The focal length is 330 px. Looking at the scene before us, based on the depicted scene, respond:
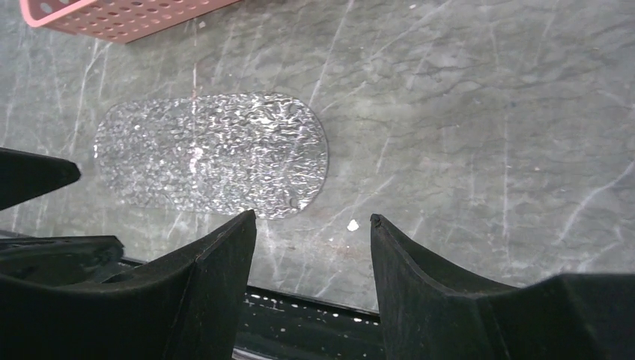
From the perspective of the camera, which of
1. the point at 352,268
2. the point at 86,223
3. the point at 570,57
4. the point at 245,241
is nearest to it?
the point at 245,241

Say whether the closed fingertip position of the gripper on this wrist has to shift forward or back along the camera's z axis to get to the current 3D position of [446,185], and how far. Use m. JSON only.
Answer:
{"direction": "forward", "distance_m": 0.103}

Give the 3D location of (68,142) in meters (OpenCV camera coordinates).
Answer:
(-0.321, -0.045, 0.405)

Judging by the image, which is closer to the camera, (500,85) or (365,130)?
(500,85)

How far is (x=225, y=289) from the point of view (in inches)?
4.10

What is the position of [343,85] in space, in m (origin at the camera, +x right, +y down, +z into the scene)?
(0.017, -0.079, 0.275)

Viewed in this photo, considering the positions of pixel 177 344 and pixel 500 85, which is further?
pixel 500 85

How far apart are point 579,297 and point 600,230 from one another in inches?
9.88

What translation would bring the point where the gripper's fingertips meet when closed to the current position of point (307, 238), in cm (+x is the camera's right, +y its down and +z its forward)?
(-0.9, 3.7, 14.9)

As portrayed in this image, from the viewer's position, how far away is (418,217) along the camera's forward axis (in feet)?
0.858

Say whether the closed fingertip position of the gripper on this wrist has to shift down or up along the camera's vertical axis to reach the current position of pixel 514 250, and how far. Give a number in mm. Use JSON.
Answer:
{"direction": "down", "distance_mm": 35}

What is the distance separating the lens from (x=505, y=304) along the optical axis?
43mm

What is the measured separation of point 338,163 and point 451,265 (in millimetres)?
199

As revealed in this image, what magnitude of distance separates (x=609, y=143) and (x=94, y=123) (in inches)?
19.57

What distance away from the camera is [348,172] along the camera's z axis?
0.279 meters

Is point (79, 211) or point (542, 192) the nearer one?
point (542, 192)

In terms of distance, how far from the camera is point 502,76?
0.233 metres

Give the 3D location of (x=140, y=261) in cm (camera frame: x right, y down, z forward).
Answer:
(-21.4, 9.7, 37.8)

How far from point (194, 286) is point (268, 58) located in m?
0.257

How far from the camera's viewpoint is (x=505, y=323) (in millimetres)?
43

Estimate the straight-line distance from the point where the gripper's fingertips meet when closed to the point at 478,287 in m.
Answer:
0.092

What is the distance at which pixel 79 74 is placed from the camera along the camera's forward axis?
1.272 feet

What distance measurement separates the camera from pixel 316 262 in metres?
0.297

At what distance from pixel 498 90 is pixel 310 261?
20.8cm

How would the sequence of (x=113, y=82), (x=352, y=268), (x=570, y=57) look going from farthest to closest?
(x=113, y=82) → (x=352, y=268) → (x=570, y=57)

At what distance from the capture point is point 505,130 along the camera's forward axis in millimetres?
235
